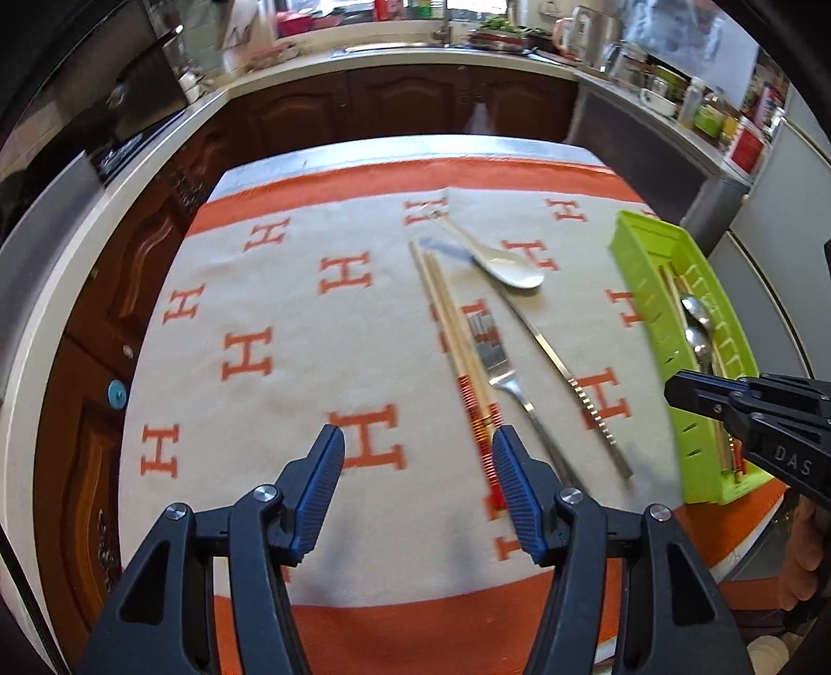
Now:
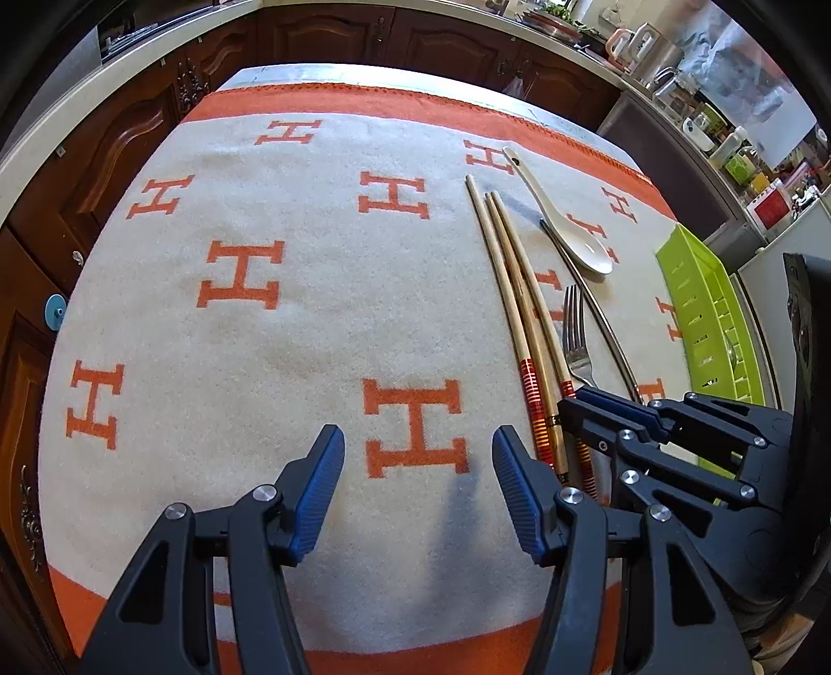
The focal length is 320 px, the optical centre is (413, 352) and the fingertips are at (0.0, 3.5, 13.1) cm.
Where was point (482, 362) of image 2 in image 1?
[414, 387]
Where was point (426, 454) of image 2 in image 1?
[372, 458]
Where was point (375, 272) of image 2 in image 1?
[334, 337]
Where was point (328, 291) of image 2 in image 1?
[302, 357]
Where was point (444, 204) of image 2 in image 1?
[384, 270]
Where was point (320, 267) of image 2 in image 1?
[296, 340]
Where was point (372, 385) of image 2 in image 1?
[334, 415]
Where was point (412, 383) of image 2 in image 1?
[361, 410]
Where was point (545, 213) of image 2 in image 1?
[473, 250]
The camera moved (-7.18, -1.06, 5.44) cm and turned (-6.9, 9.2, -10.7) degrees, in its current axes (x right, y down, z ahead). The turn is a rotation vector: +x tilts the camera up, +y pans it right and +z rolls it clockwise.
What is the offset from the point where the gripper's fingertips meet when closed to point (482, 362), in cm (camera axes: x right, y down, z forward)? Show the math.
In image 1: (414, 387)
Lens distortion: small
With the camera's turn undone = (414, 387) rotated by (6.9, -9.2, 10.7) degrees = (360, 343)
Parallax in x = 360 − 482 = -122 px
Pixels from centre = 360 − 413 = -53 px
Depth = (focal length × move right − pixels from centre × move ahead) ÷ parallax = (320 × (-7.18) − (-53) × 5.44) ÷ (-122) = (-2297.6 − (-288.32)) ÷ (-122) = -2009.28 ÷ (-122) = 16.5 cm
Right of the camera = (x − centre x) × depth ÷ focal length = (482 − 413) × 16.5 ÷ 320 = 3.6 cm
Down from the camera = (y − centre y) × depth ÷ focal length = (362 − 352) × 16.5 ÷ 320 = 0.5 cm
From the fingertips = (right, down, depth) − fingertips = (3.6, 0.5, 16.5) − (0.0, 3.5, 13.1) = (3.6, -3.0, 3.4) cm
Between the fingers? no
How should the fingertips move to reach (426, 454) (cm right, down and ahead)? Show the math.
In image 1: (372, 458)
Lens distortion: small
With the camera's turn undone = (372, 458) rotated by (6.9, -9.2, 10.7) degrees = (305, 406)
Parallax in x = 305 − 426 = -121 px
Pixels from centre = 305 − 413 = -108 px
Depth = (focal length × move right − pixels from centre × move ahead) ÷ parallax = (320 × (-7.18) − (-108) × 5.44) ÷ (-121) = (-2297.6 − (-587.52)) ÷ (-121) = -1710.08 ÷ (-121) = 14.1 cm
Right of the camera ≈ 0.6 cm
Down from the camera ≈ 4.7 cm
From the fingertips = (right, down, depth) − fingertips = (0.6, 4.7, 14.1) − (0.0, 3.5, 13.1) = (0.6, 1.2, 1.0) cm
Between the fingers? maybe
